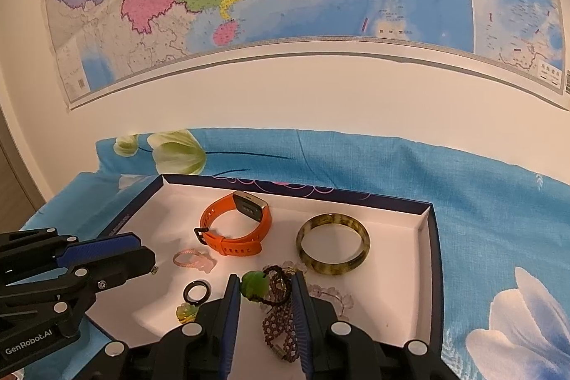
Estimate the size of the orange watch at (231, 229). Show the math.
Physical span ~ 6.3 cm
Edges: (220, 254), (250, 193)
Span in pixels = sqrt((250 - 220)**2 + (254 - 193)**2) = 68 px
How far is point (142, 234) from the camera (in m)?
0.258
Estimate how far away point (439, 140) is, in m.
0.226
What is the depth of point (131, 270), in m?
0.136
